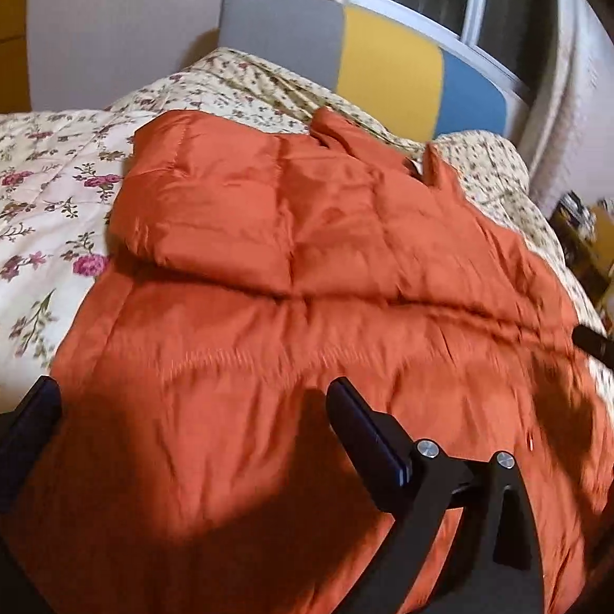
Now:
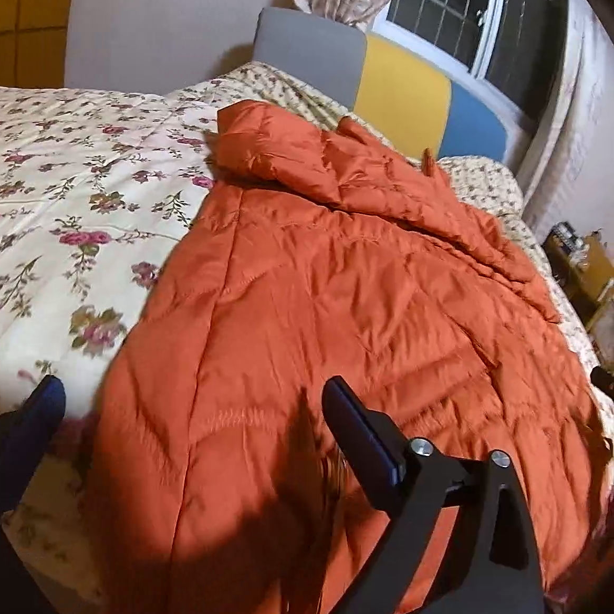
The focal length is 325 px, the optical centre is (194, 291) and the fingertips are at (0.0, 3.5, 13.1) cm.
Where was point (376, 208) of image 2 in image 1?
[352, 289]
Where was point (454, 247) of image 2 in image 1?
[470, 315]
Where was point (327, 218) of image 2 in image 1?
[260, 333]
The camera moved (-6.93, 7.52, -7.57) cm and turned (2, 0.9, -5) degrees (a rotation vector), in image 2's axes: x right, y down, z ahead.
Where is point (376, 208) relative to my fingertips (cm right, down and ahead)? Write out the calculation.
Match in image 1: (352, 289)
Lens distortion: too large to triangulate
Estimated depth ≈ 21.9 cm
Right of the camera ≈ 14.2 cm
Down from the camera ≈ -6.4 cm
Offset = (right, down, depth) − fingertips = (14.2, -6.4, 21.9) − (0.0, 3.5, 13.1) = (14.2, -9.9, 8.8) cm
Between the fingers? no
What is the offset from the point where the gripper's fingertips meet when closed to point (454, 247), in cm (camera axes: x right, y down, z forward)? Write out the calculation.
Match in image 1: (470, 315)
Lens distortion: too large to triangulate
Estimated depth ≈ 22.3 cm
Right of the camera ≈ 23.7 cm
Down from the camera ≈ -4.0 cm
Offset = (right, down, depth) − fingertips = (23.7, -4.0, 22.3) − (0.0, 3.5, 13.1) = (23.7, -7.5, 9.2) cm
Between the fingers? no
